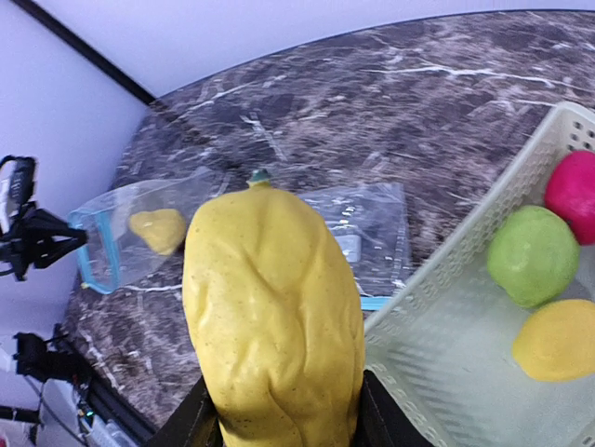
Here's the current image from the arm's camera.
camera depth of the surface at column 534, row 193: 0.233 metres
straight-line distance the surface at column 534, row 193 to the surface at column 372, row 256: 0.177 metres
more distant: the surface at column 443, row 211 or the surface at column 539, row 318: the surface at column 443, row 211
the surface at column 458, row 100 z-depth: 0.336 metres
distance from camera to the surface at column 372, row 256: 0.322 metres
